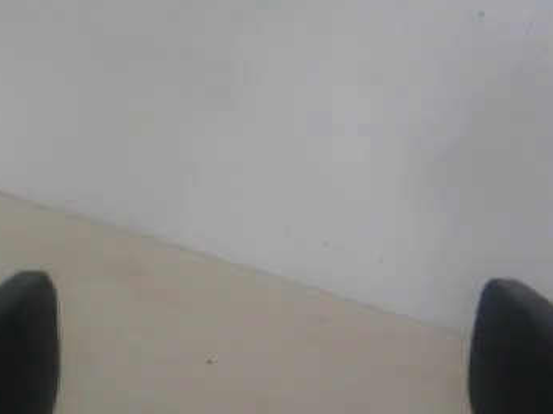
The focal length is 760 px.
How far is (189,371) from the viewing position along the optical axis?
1.784ft

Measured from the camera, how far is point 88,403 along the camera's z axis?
1.580ft

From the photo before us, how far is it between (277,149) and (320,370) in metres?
0.19

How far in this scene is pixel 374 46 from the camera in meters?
0.64

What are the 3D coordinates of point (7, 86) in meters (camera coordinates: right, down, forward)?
(-0.234, -0.105, 0.660)

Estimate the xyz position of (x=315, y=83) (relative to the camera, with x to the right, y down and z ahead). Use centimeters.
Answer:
(3.3, -10.6, 64.9)

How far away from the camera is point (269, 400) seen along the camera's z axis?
544 millimetres

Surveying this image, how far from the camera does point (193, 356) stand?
563 millimetres

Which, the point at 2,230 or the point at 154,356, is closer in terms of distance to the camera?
the point at 154,356

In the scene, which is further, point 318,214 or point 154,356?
point 318,214

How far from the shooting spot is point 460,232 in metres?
0.69

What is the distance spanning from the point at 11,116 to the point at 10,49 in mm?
60

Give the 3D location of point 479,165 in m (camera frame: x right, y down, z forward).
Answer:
(0.177, -0.036, 0.671)

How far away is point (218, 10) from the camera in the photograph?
62.9 cm

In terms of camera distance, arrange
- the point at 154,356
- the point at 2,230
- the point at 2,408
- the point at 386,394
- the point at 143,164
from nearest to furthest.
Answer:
1. the point at 2,408
2. the point at 154,356
3. the point at 386,394
4. the point at 2,230
5. the point at 143,164

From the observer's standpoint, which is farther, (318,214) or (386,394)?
(318,214)

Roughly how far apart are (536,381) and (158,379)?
45.0 centimetres

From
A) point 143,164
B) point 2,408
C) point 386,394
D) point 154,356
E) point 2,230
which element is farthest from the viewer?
point 143,164

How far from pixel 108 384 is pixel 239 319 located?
15.0cm

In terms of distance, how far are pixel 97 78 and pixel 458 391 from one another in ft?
1.31

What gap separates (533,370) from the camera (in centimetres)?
10.1

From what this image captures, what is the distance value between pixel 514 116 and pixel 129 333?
36.5cm

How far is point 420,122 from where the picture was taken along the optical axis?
0.66 m
